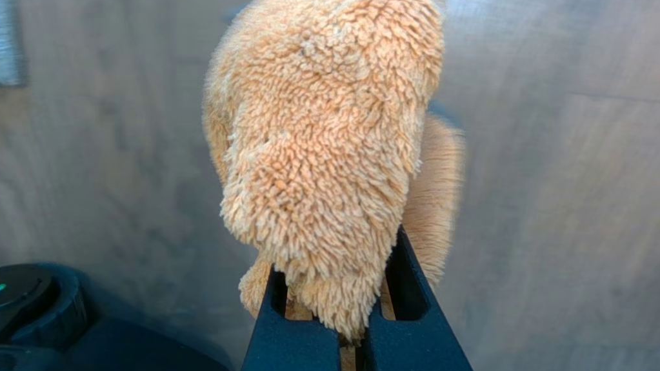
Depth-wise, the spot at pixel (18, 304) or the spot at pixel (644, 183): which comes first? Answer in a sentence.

From the camera's viewpoint, the closer of the spot at pixel (18, 304) and the spot at pixel (644, 183) is the spot at pixel (18, 304).

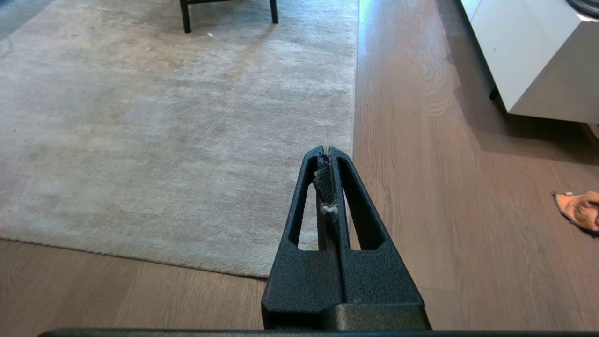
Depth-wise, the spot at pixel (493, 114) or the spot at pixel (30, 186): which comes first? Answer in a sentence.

From the camera's viewpoint, the closer of the spot at pixel (493, 114) and the spot at pixel (30, 186) is the spot at pixel (30, 186).

